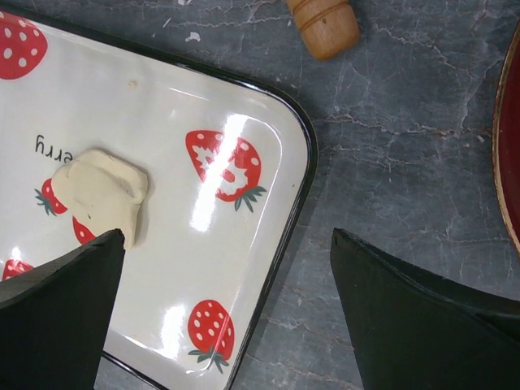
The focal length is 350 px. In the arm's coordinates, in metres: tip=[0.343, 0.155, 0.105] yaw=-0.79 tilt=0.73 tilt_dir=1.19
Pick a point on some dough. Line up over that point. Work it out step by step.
Dough: at (98, 183)
Spot straight below the gripper: (275, 192)
Error right in the picture ≈ -0.144 m
Error up in the picture ≈ -0.003 m
Picture right, in the arm's axes = (cos(yaw), sin(yaw)) = (cos(-0.79), sin(-0.79)) = (0.704, -0.710)
Picture up, in the arm's axes = (-sin(yaw), cos(yaw)) = (0.710, 0.704)
Move = error right · picture right + error up · picture up = -0.144 · (0.704, -0.710) + (-0.003) · (0.710, 0.704) = (-0.104, 0.100) m
Target = tip + move = (0.343, 0.155) + (-0.104, 0.100) = (0.239, 0.255) m
Length of the move = √((-0.104)² + 0.100²) = 0.144 m
Lined up already (within 0.02 m)? 0.144 ≥ 0.02, so no
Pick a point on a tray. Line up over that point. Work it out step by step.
Tray: at (62, 91)
Spot straight below the gripper: (275, 192)
Error right in the picture ≈ -0.175 m
Error up in the picture ≈ 0.069 m
Picture right, in the arm's axes = (cos(yaw), sin(yaw)) = (cos(-0.79), sin(-0.79)) = (0.704, -0.710)
Picture up, in the arm's axes = (-sin(yaw), cos(yaw)) = (0.710, 0.704)
Move = error right · picture right + error up · picture up = -0.175 · (0.704, -0.710) + 0.069 · (0.710, 0.704) = (-0.074, 0.173) m
Target = tip + move = (0.343, 0.155) + (-0.074, 0.173) = (0.269, 0.328) m
Length of the move = √((-0.074)² + 0.173²) = 0.188 m
Lined up already (within 0.02 m)? 0.188 ≥ 0.02, so no
